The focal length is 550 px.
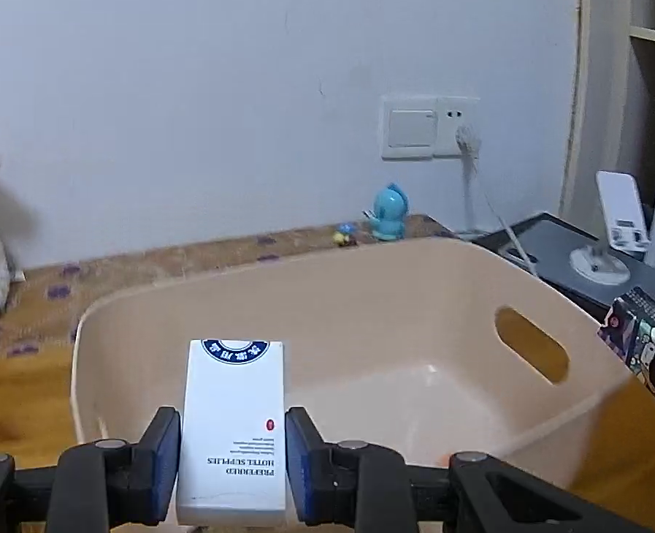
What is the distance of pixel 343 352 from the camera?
0.417m

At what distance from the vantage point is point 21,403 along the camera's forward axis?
387 mm

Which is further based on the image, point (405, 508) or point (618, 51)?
point (618, 51)

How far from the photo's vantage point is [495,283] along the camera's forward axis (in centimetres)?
39.5

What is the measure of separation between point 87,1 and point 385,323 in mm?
464

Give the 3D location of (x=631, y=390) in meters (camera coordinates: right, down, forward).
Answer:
(0.285, 0.108, 0.438)

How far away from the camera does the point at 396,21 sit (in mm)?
676

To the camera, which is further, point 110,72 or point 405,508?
point 110,72

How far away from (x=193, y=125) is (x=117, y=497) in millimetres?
588

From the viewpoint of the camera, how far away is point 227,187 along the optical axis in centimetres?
67.7

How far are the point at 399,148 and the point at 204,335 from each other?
48.5 cm

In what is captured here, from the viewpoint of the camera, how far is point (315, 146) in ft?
2.308

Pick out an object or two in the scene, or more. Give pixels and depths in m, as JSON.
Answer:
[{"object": "white box", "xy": [233, 433], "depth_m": 0.137}, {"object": "bin", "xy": [378, 288], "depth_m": 0.409}]

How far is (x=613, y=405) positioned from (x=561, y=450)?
0.705ft

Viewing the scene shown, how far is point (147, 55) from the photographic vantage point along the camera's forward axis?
0.567 metres

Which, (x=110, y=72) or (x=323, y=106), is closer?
(x=110, y=72)

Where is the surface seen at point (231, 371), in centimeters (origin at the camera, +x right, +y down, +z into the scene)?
(-2.7, 3.0, 15.0)

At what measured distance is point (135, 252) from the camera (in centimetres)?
65.5
